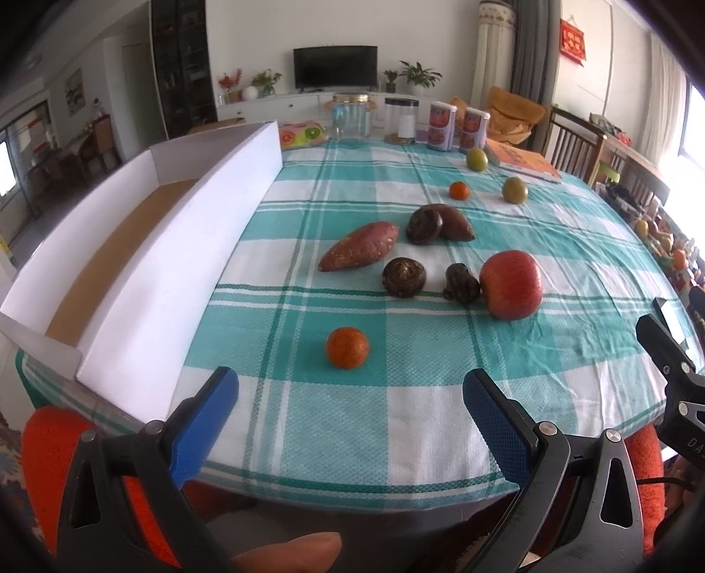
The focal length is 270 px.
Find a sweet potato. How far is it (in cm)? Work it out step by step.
Pixel: (368, 243)
Edge pixels: (350, 233), (366, 265)
Size in pixels = √((366 − 350)² + (265 − 233)²) = 36 px
Physical size ≈ 3.6 cm
Depth = focal length × physical size / size in pixels = 270 × 3.6 / 36 = 27.0 cm
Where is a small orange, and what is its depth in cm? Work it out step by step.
Pixel: (346, 345)
Edge pixels: (325, 347), (369, 347)
Size in pixels = 369 − 325 = 44 px
Physical size ≈ 3.2 cm
Depth = focal length × physical size / size in pixels = 270 × 3.2 / 44 = 19.6 cm
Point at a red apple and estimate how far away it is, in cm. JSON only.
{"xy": [510, 277], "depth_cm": 20.7}
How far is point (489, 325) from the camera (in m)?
0.235
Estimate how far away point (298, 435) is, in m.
0.175
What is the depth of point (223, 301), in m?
0.258
